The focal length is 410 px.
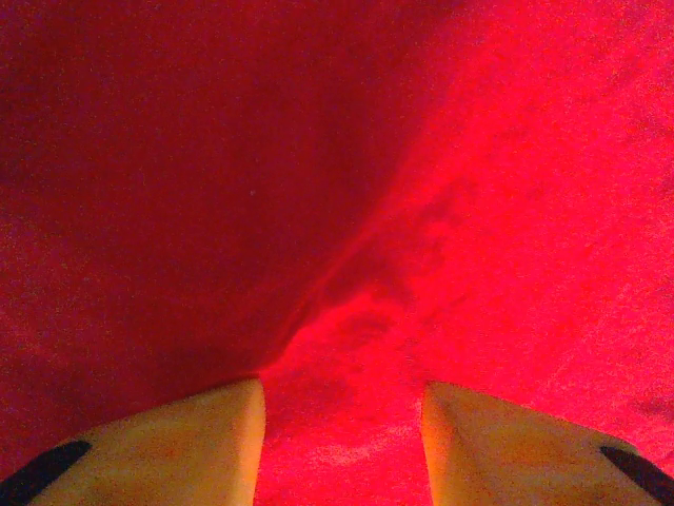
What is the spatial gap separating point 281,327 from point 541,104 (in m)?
0.090

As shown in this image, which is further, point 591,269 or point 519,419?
point 591,269

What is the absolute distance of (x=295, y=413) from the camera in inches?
4.36

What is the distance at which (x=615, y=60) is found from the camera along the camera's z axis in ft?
0.375

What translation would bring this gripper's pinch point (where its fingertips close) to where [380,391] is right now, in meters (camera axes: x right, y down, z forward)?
(0.012, 0.007, 0.027)

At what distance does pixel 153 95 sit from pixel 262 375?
6.8 cm

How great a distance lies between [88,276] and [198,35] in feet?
0.168

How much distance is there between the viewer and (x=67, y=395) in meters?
0.087

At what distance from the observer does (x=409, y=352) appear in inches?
4.70

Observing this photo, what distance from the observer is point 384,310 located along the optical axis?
11.1 cm

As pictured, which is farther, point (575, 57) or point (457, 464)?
point (575, 57)

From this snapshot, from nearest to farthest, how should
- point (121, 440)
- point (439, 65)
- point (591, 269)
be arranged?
point (121, 440) → point (439, 65) → point (591, 269)

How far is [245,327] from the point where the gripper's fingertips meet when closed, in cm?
2.8

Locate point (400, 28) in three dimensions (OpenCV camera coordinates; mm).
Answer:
(14, -49, 89)

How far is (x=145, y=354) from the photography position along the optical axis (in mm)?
90

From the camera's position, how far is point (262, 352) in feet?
0.329

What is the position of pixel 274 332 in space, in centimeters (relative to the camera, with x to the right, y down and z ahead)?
(-1.5, 1.9, 10.0)

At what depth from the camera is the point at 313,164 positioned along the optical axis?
9.0 cm

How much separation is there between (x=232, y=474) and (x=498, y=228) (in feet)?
0.302

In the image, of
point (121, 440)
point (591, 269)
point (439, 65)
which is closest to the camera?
point (121, 440)

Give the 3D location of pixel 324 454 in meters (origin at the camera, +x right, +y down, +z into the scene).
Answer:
(-0.004, 0.060, 0.121)

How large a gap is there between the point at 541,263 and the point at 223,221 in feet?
0.324

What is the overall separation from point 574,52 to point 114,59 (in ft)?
0.362

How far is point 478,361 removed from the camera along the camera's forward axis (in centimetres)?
13.3

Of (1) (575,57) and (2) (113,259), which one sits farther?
(1) (575,57)

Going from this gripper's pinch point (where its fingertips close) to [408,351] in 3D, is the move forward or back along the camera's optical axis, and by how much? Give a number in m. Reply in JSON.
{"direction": "forward", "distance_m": 0.026}

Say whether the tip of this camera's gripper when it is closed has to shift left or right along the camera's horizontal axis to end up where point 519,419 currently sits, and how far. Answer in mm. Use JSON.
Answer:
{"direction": "right", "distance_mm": 31}
